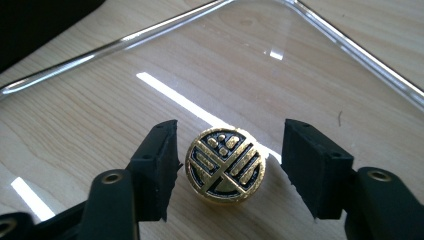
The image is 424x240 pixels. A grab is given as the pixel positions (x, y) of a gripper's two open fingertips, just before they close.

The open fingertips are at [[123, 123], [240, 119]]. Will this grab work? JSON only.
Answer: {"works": false, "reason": "misses"}

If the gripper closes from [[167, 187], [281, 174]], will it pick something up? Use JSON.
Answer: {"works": true}

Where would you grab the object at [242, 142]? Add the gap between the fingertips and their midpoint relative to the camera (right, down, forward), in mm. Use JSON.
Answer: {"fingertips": [[170, 172], [279, 178]], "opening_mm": 53, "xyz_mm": [6, 28, 107]}

